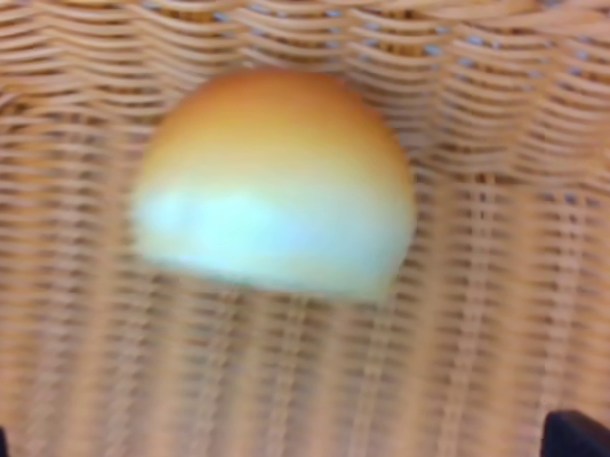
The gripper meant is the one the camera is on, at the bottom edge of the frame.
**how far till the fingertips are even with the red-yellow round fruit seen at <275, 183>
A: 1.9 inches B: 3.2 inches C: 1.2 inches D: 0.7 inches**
A

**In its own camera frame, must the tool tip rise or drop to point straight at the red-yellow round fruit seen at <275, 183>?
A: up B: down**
A

